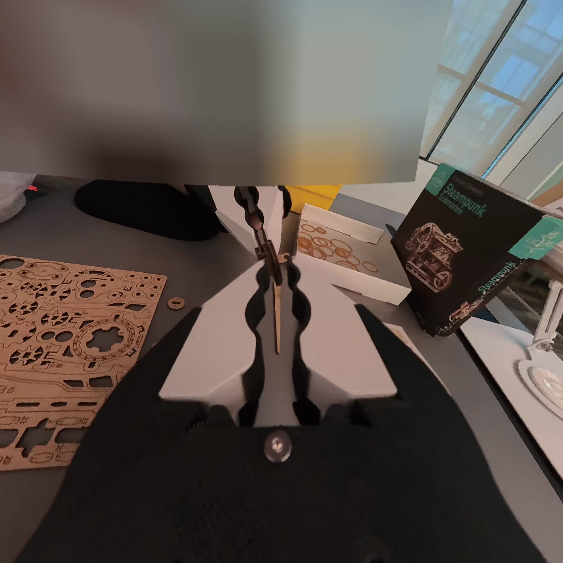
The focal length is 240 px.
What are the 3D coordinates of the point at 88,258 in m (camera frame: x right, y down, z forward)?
(-0.201, -0.024, 0.246)

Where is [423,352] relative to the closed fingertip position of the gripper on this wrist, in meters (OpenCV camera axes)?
(0.173, 0.099, 0.133)

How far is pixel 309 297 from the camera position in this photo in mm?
101

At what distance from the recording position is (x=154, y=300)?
0.228 meters

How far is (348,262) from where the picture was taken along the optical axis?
39.8cm

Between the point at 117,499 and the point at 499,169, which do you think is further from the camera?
the point at 499,169

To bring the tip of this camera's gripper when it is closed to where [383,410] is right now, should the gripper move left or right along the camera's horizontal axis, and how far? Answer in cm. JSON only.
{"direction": "right", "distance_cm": 2.8}

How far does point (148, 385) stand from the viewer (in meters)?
0.066

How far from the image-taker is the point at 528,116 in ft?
7.722

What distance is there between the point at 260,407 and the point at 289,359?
0.053 m

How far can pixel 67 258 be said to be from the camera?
0.782ft

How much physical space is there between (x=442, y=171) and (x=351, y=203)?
317 mm

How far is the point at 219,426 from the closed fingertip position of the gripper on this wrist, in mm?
108

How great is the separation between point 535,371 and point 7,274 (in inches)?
22.91

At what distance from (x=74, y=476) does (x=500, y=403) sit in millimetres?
369

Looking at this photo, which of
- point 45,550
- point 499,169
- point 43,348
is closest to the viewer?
point 45,550

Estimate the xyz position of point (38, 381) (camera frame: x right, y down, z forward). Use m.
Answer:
(-0.159, 0.066, 0.155)

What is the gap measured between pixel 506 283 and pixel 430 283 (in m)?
0.078

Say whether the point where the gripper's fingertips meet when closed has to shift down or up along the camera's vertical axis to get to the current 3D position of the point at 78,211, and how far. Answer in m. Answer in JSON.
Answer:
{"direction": "up", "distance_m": 0.075}

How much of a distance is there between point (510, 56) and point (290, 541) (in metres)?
3.542

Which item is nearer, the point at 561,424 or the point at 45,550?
the point at 45,550

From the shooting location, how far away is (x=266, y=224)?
0.629 ft

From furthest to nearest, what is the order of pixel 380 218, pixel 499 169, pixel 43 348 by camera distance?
pixel 499 169, pixel 380 218, pixel 43 348

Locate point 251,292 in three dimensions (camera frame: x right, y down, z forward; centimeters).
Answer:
(-1.3, 0.5, 10.4)

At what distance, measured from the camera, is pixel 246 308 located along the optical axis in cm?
9.5

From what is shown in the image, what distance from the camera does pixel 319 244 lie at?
41.1cm

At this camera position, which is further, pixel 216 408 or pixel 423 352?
pixel 423 352
